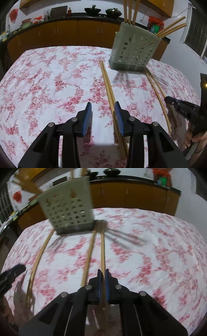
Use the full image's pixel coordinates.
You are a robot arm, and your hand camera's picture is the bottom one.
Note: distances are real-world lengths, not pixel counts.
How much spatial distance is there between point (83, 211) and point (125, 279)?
17.0 cm

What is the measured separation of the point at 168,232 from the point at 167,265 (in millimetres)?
133

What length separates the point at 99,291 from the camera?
0.070 metres

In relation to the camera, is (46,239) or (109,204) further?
(109,204)

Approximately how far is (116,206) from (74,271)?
1.373m

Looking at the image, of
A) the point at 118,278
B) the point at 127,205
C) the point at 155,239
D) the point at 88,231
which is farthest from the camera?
the point at 127,205

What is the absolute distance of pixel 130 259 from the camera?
0.471 feet

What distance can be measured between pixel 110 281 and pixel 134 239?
128 mm

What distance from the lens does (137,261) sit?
0.139 m

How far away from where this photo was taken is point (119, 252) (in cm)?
15.6

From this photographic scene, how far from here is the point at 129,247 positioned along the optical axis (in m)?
0.162

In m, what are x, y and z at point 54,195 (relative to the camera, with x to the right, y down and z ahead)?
(-0.108, -0.127, 0.119)

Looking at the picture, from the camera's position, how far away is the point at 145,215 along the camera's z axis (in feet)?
0.820

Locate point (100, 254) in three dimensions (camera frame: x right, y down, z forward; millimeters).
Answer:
(-6, 4, 159)

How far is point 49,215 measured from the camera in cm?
16.4

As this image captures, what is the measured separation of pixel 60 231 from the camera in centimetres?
21.4

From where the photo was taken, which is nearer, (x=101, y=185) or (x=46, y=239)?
(x=46, y=239)
